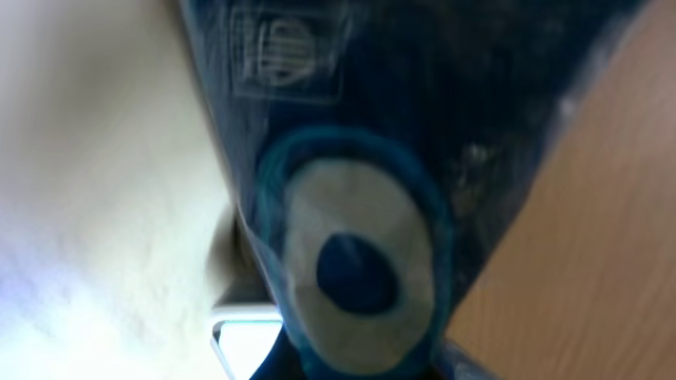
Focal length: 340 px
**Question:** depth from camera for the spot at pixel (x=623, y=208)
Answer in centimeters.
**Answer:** ~15.9 centimeters

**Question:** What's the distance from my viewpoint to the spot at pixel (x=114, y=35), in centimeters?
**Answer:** ~19.2 centimeters

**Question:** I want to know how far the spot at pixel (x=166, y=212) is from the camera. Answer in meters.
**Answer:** ~0.231 meters

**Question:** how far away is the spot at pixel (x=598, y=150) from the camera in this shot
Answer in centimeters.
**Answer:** ~15.3 centimeters

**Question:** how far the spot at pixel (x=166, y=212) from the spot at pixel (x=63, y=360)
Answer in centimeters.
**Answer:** ~9.6 centimeters

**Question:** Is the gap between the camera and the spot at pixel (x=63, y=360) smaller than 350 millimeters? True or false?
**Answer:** True

